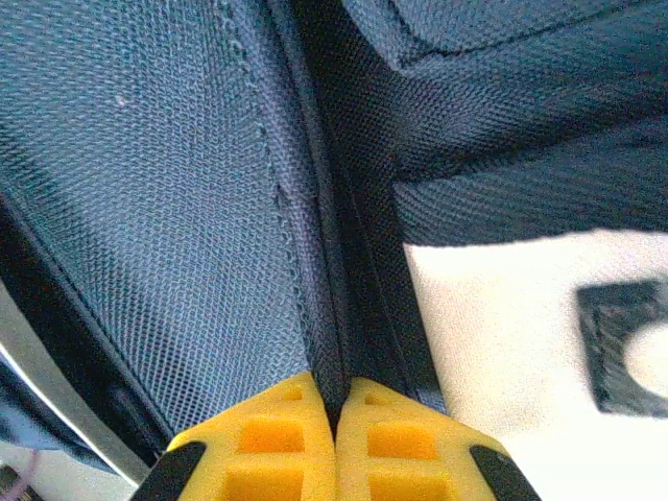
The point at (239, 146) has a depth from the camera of 8.9 centimeters.
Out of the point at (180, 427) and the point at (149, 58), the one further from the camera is the point at (180, 427).
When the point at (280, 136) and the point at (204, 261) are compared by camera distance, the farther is the point at (204, 261).
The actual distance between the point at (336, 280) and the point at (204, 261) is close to 4.0 centimeters.
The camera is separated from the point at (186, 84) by 8.4 centimeters.
